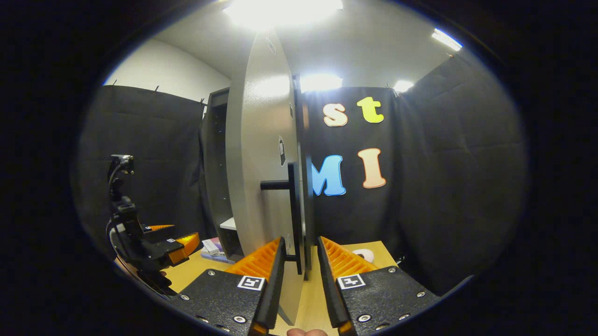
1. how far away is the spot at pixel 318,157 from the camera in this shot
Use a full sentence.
The spot at pixel 318,157 sits 102.9cm from the camera.
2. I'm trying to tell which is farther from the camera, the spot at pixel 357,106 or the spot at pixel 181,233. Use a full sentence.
Of the spot at pixel 357,106 and the spot at pixel 181,233, the one farther from the camera is the spot at pixel 357,106.
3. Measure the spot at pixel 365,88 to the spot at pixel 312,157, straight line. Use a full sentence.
The estimated distance from the spot at pixel 312,157 to the spot at pixel 365,88 is 86.7cm.
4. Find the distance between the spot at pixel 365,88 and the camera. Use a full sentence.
The distance between the lens and the spot at pixel 365,88 is 103.0cm.
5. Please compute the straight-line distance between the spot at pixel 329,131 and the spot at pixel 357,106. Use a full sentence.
As the crow flies, the spot at pixel 329,131 to the spot at pixel 357,106 is 35.6cm.
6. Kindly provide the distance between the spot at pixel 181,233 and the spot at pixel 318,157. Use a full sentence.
Measured point to point, the spot at pixel 181,233 and the spot at pixel 318,157 are 122.3cm apart.
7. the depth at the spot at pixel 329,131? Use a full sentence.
From the viewpoint of this photo, the spot at pixel 329,131 is 105.8cm away.
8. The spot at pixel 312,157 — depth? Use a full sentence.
From the lens, the spot at pixel 312,157 is about 104.3cm away.
